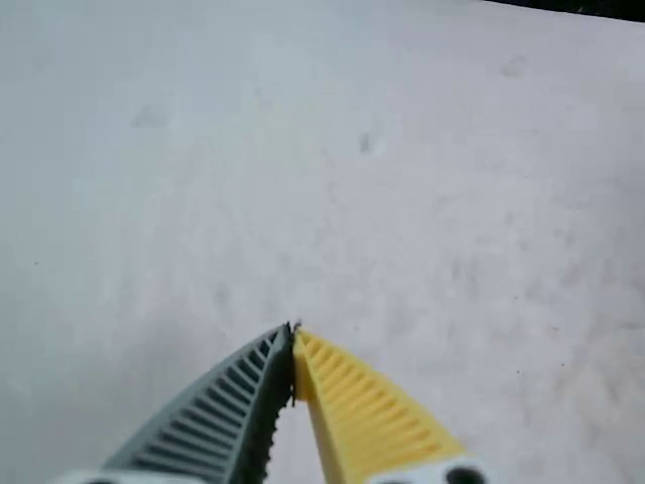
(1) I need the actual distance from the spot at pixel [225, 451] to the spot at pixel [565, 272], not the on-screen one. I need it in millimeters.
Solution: 213 mm
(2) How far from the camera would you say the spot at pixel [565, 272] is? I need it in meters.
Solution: 0.238 m
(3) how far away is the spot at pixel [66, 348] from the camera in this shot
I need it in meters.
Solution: 0.207 m
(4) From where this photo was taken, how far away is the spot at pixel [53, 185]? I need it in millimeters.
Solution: 266 mm
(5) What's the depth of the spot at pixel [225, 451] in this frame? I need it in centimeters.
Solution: 8.3 cm
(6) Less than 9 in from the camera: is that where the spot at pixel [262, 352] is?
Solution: Yes
